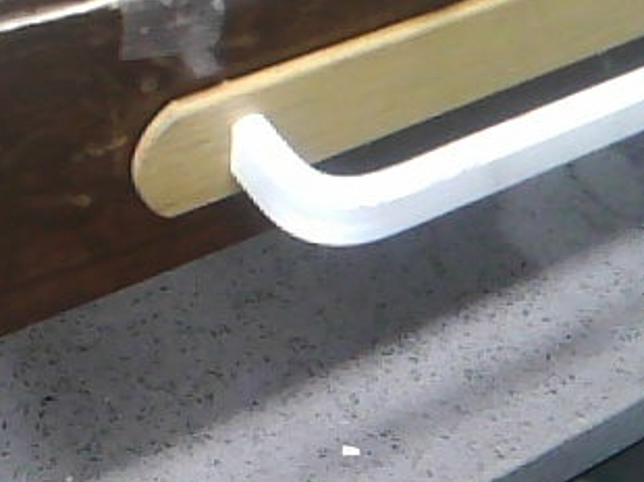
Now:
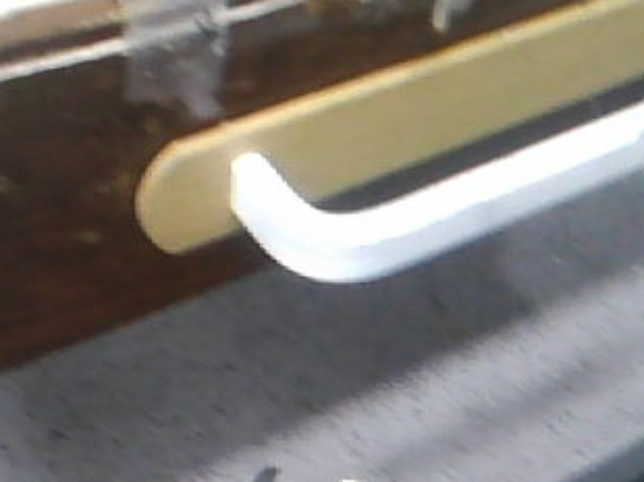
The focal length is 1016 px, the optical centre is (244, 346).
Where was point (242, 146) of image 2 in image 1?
[242, 106]
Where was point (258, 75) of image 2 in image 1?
[260, 31]
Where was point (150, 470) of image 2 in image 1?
[146, 436]
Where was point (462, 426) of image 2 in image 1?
[462, 391]
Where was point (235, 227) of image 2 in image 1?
[235, 190]
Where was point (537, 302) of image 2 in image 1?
[540, 262]
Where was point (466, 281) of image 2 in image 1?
[467, 241]
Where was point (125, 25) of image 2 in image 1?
out of view
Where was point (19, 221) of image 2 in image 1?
[9, 185]
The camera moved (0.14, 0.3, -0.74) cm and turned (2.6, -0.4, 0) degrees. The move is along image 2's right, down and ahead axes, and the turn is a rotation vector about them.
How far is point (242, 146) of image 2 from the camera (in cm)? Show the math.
Match in image 1: (242, 106)
Lens distortion: small
Without the rotation = (242, 106) rotated by (-2.6, 0.4, 0) degrees = (249, 154)
Parallax in y = 154 - 146 = 8 px, too small to triangulate
Depth ≈ 19.4 cm
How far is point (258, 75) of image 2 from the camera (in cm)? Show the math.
Match in image 1: (260, 31)
Lens distortion: small
Without the rotation = (260, 31) rotated by (-2.6, 0.4, 0) degrees = (267, 81)
Parallax in x = 267 - 258 = 9 px, too small to triangulate
Depth ≈ 18.8 cm
